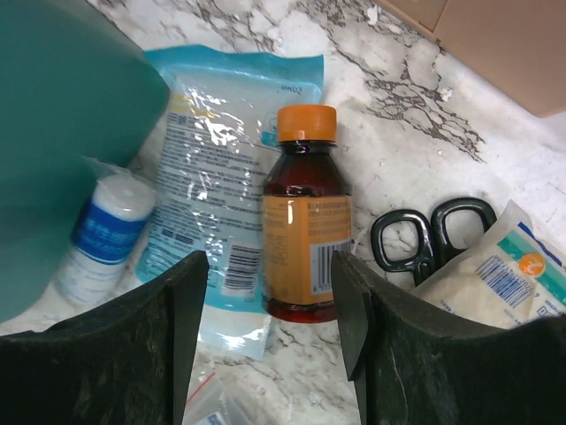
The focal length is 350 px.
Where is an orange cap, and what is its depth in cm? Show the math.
Position in the image: (299, 121)
Endpoints: (278, 123), (336, 123)
Size in the image = 336 − 278 = 58 px
Physical size ≈ 2.7 cm
Distance = focal length × physical size / size in the image = 350 × 2.7 / 58 = 16.3 cm
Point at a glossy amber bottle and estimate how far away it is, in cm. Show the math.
Position in the image: (307, 212)
Endpoints: (307, 105), (307, 322)
Size in the image = 322 − 105 = 217 px
Physical size ≈ 9.7 cm
Distance = focal length × physical size / size in the image = 350 × 9.7 / 217 = 15.6 cm
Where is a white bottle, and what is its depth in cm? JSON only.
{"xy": [110, 223], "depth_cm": 17.6}
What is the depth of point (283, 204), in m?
0.15
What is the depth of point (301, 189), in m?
0.15
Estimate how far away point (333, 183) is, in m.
0.15
